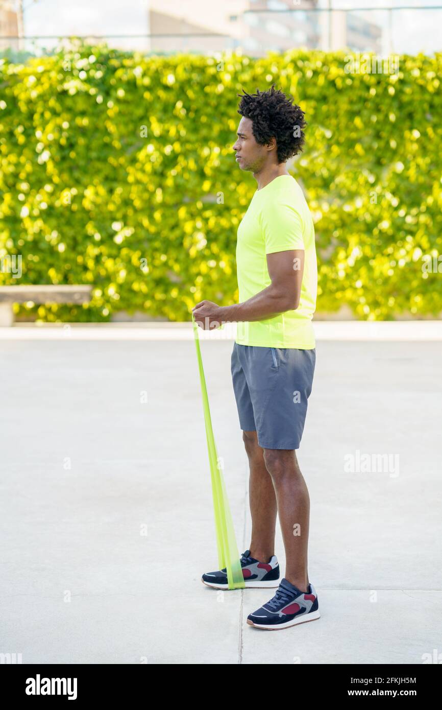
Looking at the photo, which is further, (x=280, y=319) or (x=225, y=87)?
(x=225, y=87)

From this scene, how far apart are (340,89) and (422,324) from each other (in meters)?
3.07

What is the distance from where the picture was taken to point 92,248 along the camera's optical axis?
11141 mm

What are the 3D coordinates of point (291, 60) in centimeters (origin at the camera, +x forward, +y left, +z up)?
(1080, -86, 360)

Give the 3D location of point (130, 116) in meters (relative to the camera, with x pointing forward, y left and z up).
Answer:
(11.02, 1.13, 2.98)

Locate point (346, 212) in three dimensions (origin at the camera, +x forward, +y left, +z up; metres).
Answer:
(11.04, -1.57, 1.78)

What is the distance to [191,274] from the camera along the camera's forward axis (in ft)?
36.7

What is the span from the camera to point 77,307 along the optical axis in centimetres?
1147

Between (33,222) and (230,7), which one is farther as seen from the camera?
(230,7)

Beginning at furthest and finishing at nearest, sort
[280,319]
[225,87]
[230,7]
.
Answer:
1. [230,7]
2. [225,87]
3. [280,319]

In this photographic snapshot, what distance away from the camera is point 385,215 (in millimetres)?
10969

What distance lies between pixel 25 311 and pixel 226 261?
274cm

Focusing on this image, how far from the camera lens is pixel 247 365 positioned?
3137 mm

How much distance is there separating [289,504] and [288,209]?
999mm

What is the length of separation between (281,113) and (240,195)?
26.6 ft

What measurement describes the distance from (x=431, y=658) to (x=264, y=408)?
0.95 m

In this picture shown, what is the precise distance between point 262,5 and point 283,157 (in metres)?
30.2

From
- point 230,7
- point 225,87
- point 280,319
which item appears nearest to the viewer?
point 280,319

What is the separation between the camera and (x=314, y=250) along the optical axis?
319cm

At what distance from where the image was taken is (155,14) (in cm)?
1568

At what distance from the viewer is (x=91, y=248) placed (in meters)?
11.1

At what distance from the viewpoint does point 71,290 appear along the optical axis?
10820 millimetres

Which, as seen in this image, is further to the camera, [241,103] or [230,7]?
[230,7]
